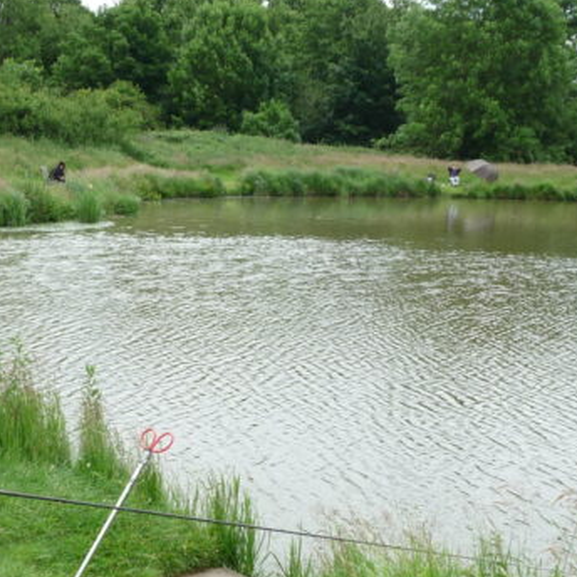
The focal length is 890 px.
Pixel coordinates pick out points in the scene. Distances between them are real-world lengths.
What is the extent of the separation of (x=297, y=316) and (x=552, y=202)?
1291 inches

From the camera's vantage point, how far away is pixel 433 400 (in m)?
10.6

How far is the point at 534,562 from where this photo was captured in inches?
246

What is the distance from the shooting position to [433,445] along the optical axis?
9.08 m

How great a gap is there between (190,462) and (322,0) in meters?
71.2

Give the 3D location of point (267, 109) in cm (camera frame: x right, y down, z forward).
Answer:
(-151, -1233, 6286)

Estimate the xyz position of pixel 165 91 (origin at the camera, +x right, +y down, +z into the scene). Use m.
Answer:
(-9.20, -14.61, 66.94)

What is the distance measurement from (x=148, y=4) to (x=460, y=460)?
65.5 meters

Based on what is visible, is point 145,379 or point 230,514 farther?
point 145,379

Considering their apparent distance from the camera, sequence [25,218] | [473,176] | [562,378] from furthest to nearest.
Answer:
[473,176] > [25,218] > [562,378]

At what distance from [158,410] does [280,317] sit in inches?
219

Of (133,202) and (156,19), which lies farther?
(156,19)

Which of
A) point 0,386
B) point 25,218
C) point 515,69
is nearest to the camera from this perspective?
point 0,386

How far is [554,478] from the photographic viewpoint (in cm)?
837

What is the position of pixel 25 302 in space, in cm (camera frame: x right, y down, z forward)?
(-441, 23, 1474)

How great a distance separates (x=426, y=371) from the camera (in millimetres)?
11887

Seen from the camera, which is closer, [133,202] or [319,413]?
[319,413]

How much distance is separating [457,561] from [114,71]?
63.9 m

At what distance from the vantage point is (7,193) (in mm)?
25444

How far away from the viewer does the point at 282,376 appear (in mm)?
11308

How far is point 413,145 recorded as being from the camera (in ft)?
204

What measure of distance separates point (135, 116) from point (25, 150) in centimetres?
1166

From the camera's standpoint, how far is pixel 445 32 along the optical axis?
60979 mm
